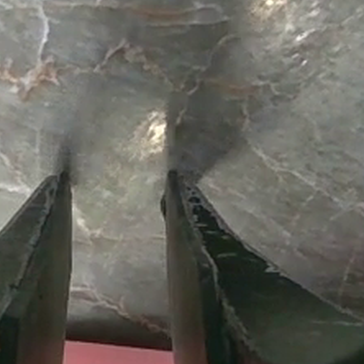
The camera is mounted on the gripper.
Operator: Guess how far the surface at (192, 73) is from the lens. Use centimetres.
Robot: 14cm from the camera.
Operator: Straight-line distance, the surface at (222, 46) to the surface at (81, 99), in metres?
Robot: They're about 0.03m apart.
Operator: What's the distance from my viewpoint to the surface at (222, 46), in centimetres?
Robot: Maybe 13cm.
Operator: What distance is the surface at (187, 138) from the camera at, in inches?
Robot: I'd estimate 6in.
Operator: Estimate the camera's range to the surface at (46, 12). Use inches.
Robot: Approximately 5in.
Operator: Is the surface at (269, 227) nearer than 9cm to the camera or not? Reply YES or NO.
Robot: NO
